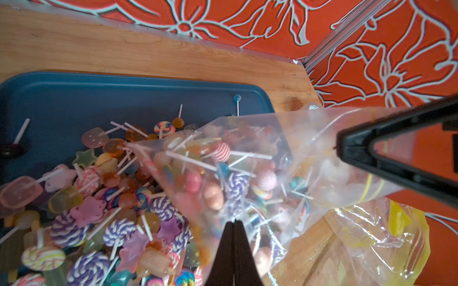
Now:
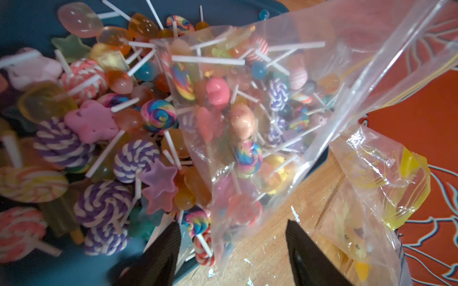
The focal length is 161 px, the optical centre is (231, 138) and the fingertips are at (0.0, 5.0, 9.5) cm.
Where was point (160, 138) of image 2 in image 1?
[138, 216]
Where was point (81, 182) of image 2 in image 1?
[75, 253]
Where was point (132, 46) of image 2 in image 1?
[125, 149]
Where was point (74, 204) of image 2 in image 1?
[67, 272]
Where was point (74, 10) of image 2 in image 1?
[91, 134]
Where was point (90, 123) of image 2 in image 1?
[82, 214]
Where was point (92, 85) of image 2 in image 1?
[94, 183]
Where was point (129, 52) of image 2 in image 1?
[122, 154]
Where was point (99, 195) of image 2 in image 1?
[85, 264]
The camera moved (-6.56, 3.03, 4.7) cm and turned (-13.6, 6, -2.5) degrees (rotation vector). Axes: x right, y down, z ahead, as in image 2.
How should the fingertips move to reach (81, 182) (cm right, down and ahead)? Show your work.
Same point in image 1: (75, 253)
Lens distortion: small
With the camera's turn undone = (75, 253) rotated by (13.6, -6, 2.5) degrees = (58, 205)
Parallax in x = 58 - 81 = -23 px
Pixels from centre = 58 - 231 = -173 px
Depth = (focal length * move right - pixels from centre * move ahead) / parallax = (161 * (-6.56) - (-173) * 4.7) / (-23) = (-1056.16 - (-813.1)) / (-23) = -243.06 / (-23) = 10.6 cm
Right of the camera = (x - centre x) * depth / focal length = (81 - 231) * 10.6 / 161 = -9.9 cm
Down from the camera = (y - centre y) * depth / focal length = (182 - 138) * 10.6 / 161 = 2.9 cm
From the fingertips = (right, down, depth) - fingertips = (-9.9, 2.9, 10.6) - (0.0, 5.0, 9.5) = (-9.9, -2.1, 1.1) cm
Between the fingers? no
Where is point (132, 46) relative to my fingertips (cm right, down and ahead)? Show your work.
Same point in image 1: (125, 149)
Lens distortion: small, but non-square pixels can throw off triangulation
Depth: about 12.1 cm
Right of the camera: about -7.5 cm
Down from the camera: about -6.5 cm
From the fingertips = (right, down, depth) - fingertips = (-7.5, -6.5, 12.1) - (0.0, 5.0, 9.5) = (-7.5, -11.5, 2.6) cm
Between the fingers? no
